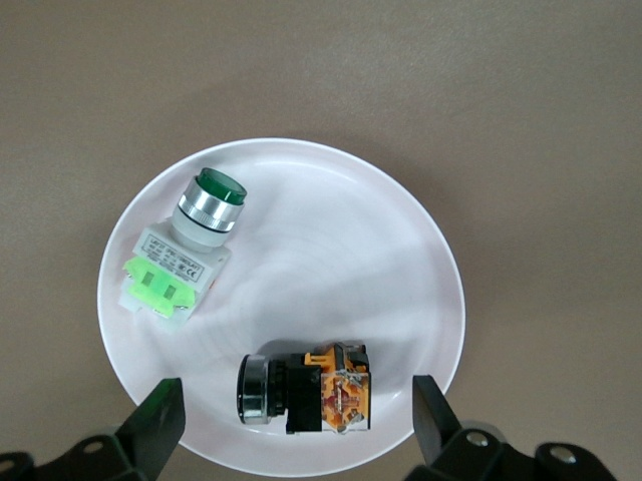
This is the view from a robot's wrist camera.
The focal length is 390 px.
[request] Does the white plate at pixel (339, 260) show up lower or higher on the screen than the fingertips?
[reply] higher
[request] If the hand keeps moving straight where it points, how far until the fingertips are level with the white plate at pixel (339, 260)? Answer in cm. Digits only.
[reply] 4.3
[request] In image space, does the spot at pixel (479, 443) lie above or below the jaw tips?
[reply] below
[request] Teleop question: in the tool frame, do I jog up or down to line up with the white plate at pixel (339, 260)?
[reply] up
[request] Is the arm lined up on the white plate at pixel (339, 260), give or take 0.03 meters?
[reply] no
